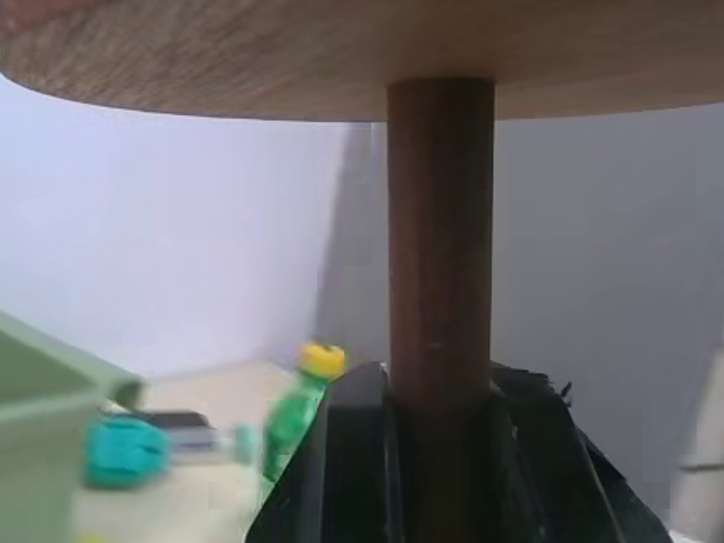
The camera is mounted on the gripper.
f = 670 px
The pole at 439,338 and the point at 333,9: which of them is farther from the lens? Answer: the pole at 439,338
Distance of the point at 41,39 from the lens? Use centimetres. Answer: 6.4 cm
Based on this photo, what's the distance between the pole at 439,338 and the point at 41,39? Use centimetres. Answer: 5.1 cm
